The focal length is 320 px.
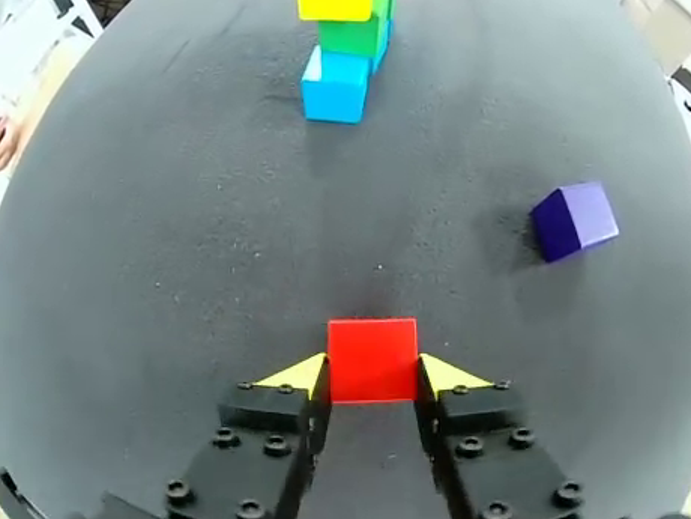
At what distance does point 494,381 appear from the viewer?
0.13 meters

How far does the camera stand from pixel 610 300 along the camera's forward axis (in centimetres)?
13.1

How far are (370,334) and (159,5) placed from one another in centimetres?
39.0

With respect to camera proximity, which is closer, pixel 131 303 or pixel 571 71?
pixel 131 303

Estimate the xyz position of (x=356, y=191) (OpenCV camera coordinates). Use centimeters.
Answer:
(0.5, -3.3, 15.2)

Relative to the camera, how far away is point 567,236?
0.12 m

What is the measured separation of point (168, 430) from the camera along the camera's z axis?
0.12m

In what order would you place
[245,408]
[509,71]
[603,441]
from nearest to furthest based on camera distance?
[245,408], [603,441], [509,71]

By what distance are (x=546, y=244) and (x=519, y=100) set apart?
0.10 m

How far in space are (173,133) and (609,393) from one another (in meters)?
0.30

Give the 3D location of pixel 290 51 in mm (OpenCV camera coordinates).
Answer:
(-40, -140, 180)

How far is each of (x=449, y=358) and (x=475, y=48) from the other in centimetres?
20.7

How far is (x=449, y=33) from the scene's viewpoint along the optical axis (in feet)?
0.60

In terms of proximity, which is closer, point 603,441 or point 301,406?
point 301,406

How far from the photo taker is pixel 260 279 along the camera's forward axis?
5.62 inches

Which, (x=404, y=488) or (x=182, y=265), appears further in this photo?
(x=182, y=265)

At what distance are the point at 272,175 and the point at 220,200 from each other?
31 mm

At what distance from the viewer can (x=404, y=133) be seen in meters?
0.16

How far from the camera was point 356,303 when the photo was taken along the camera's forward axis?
5.46 inches

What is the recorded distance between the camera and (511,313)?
0.439ft

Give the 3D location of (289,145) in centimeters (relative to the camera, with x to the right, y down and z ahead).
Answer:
(-3.1, -6.1, 16.0)

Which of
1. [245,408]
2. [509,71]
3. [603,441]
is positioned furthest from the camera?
[509,71]

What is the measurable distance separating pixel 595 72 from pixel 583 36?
0.216 feet
